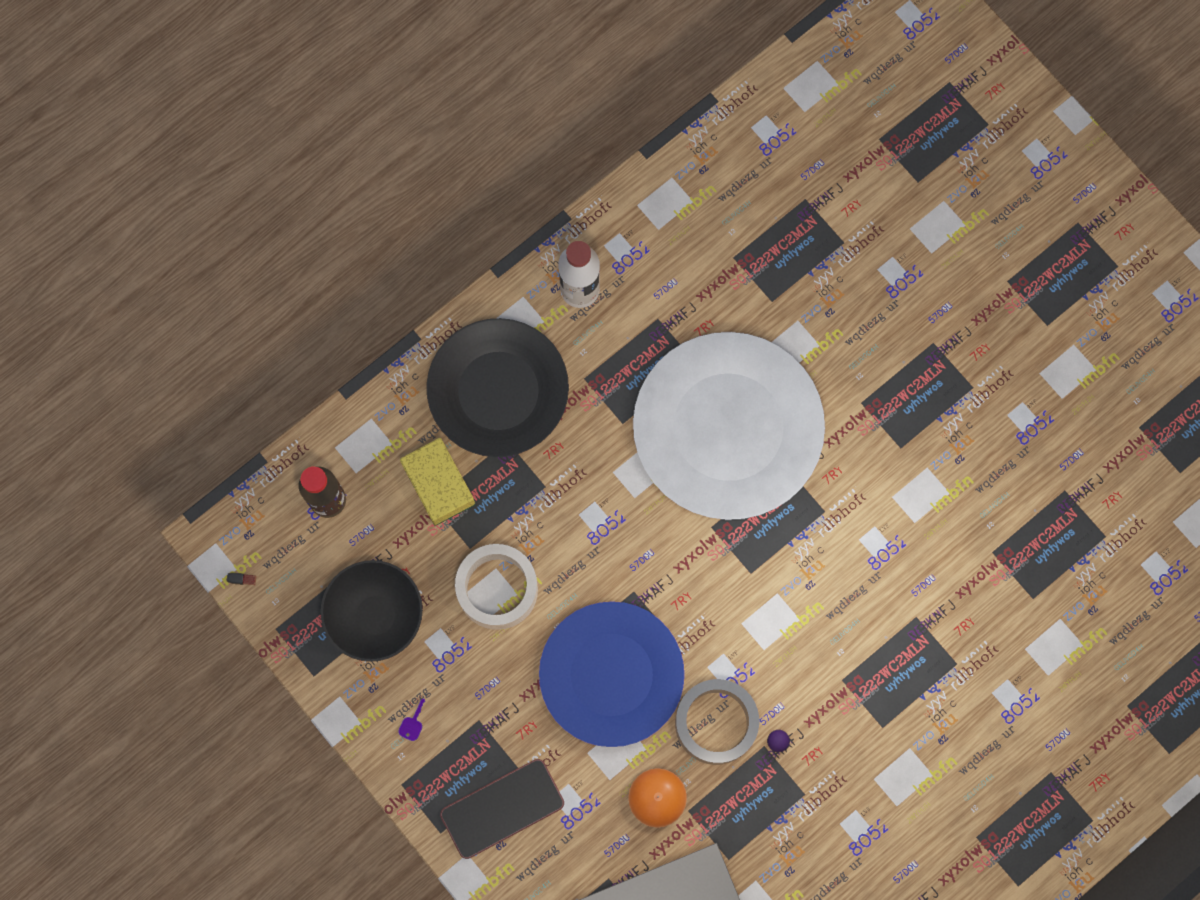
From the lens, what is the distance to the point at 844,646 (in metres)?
2.722

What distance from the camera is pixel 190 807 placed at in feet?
11.104

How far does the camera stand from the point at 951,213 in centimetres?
283.3

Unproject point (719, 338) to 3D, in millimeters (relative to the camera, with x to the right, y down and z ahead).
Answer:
(152, -142, 2786)

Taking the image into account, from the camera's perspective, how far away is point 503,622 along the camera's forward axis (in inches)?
105.53

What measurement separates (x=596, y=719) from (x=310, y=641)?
0.368 m

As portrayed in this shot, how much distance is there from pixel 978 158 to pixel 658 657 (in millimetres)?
773

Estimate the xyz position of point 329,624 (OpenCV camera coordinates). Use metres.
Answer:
(-0.332, 0.214, 2.696)

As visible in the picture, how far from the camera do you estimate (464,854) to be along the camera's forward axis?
2.665 m

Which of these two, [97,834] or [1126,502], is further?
[97,834]

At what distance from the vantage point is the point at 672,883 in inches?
102.56

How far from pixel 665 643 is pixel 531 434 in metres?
0.312

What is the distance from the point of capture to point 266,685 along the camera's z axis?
11.225 ft

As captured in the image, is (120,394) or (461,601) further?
(120,394)

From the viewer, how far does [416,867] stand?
3366 mm

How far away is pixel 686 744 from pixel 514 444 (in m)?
0.433

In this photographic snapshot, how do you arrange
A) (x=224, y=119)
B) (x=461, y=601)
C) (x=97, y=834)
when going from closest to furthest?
(x=461, y=601), (x=97, y=834), (x=224, y=119)
